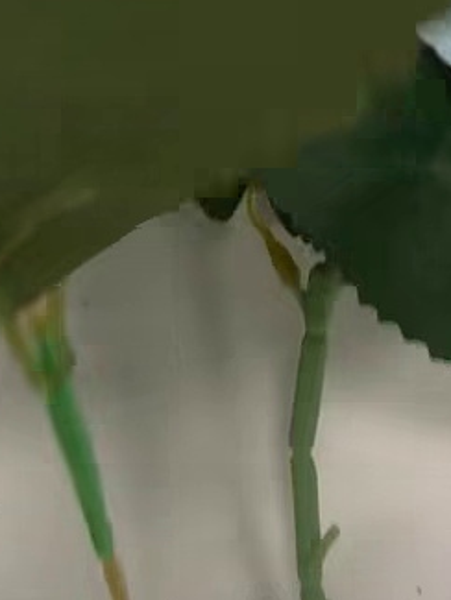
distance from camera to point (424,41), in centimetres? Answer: 12.9 cm, roughly.
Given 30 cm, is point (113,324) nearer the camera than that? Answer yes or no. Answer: Yes
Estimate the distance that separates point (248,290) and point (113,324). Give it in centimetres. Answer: Somewhere around 3.2 cm.
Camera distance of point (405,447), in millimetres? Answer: The camera is 194 mm from point (405,447).
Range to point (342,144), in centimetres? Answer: I'd estimate 12.6 cm.
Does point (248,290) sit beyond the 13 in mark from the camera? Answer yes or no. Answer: No
